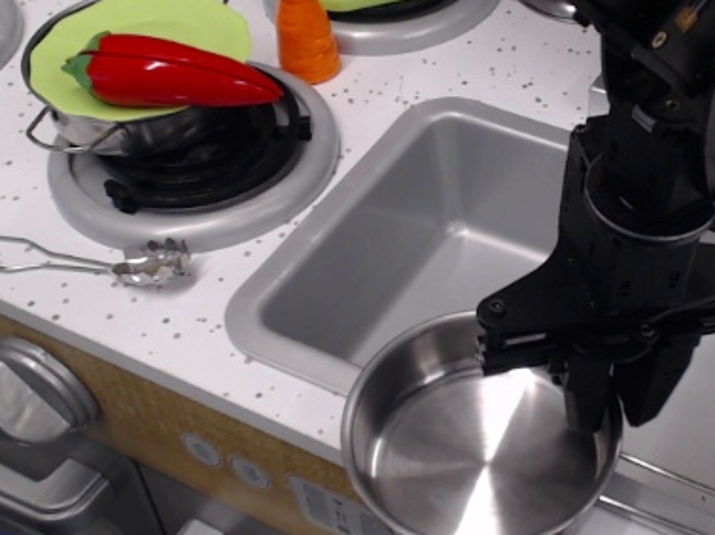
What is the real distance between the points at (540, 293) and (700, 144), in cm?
8.8
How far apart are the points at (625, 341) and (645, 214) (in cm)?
7.0
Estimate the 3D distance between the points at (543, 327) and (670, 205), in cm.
7.7
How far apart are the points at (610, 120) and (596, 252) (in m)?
0.049
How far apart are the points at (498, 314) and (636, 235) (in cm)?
5.7
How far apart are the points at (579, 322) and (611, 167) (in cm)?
5.6
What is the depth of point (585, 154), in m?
0.353
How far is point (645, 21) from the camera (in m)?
0.261
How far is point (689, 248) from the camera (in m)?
0.350
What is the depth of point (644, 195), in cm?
32.8
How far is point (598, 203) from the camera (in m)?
0.334
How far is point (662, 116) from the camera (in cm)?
31.0
